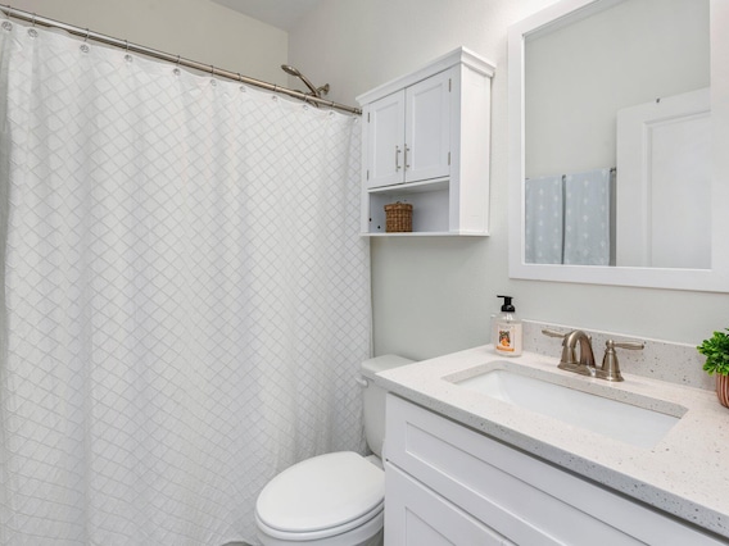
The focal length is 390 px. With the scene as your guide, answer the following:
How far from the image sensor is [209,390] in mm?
1517

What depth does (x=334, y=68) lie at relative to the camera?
216 centimetres

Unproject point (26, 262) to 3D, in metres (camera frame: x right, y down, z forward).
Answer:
(-1.03, -0.03, 1.18)

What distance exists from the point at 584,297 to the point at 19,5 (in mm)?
2599

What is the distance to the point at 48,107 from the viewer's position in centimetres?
121

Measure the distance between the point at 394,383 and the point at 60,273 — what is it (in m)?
1.12

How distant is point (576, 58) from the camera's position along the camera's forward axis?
117cm

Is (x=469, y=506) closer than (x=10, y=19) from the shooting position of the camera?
Yes

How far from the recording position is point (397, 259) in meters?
1.81

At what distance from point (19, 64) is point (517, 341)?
5.67 ft

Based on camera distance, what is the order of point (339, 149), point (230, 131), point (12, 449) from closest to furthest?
point (12, 449), point (230, 131), point (339, 149)

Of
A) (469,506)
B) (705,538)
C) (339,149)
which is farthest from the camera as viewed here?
(339,149)

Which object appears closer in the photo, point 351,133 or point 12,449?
point 12,449

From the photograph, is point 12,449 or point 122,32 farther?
point 122,32

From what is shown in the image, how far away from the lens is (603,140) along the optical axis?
1110 millimetres

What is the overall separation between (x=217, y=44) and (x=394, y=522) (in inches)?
99.9

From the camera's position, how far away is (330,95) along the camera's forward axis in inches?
86.8

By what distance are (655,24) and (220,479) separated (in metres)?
2.07

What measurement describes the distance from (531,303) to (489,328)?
20 centimetres

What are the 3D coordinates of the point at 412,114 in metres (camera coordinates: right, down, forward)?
(0.18, -0.60, 1.45)

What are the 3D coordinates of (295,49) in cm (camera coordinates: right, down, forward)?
(-44, -145, 249)

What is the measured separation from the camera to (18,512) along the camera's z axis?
1.18m

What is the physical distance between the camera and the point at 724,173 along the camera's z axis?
2.95 ft
